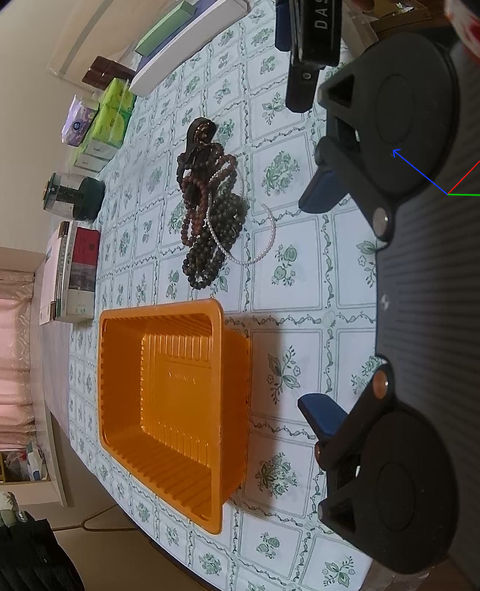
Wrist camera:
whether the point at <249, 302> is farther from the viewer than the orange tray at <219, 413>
yes
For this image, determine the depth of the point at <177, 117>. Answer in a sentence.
I'd say 41.6 centimetres.
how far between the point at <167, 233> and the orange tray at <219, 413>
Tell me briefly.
About 27.3 centimetres.
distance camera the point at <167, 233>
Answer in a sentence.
The camera is 37.9 centimetres from the point at <167, 233>.
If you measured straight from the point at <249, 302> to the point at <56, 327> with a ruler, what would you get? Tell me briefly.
Looks like 87.2 centimetres.
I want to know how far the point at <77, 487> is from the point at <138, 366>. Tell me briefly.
145.1 centimetres
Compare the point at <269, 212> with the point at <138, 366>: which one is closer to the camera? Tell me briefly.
The point at <269, 212>.
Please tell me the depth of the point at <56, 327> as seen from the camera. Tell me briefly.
About 82.5 centimetres.
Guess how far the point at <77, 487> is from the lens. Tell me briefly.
Somewhere near 109.5 centimetres.
